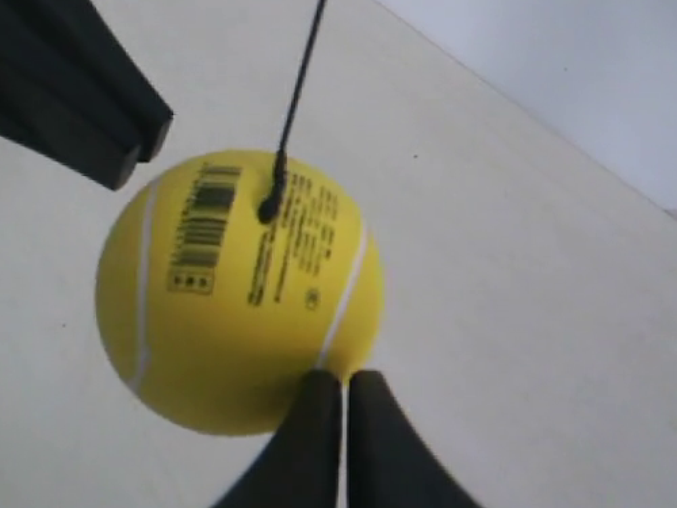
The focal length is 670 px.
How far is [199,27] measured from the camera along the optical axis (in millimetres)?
502

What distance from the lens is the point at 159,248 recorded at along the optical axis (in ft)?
0.379

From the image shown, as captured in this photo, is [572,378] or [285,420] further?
[572,378]

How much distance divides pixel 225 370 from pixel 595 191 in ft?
1.326

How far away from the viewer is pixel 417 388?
0.303 meters

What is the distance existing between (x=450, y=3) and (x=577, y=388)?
360 mm

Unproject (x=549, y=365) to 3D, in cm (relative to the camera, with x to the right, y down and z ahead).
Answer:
(10.5, 5.5, 33.2)

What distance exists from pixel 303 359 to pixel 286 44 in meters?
0.440

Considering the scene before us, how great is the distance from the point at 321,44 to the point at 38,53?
0.442 meters

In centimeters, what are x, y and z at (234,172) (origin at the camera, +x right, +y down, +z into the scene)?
(-1.9, -1.5, 12.1)

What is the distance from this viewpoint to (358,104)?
18.72 inches

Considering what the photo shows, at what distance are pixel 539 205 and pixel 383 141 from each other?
111mm

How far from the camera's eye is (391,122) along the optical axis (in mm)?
468

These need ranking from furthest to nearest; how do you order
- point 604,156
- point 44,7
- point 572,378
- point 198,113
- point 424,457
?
point 604,156, point 198,113, point 572,378, point 44,7, point 424,457

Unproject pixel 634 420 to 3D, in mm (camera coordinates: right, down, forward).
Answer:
(141, 79, 318)

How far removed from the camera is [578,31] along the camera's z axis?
47.5cm

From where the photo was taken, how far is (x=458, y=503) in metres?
0.076

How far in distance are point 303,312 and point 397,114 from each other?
38.2cm

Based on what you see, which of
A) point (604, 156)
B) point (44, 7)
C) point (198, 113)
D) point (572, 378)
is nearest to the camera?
point (44, 7)

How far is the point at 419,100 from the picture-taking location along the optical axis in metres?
0.500

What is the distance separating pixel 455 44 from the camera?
0.566 metres

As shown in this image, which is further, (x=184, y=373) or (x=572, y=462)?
(x=572, y=462)

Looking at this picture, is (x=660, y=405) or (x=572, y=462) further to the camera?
(x=660, y=405)
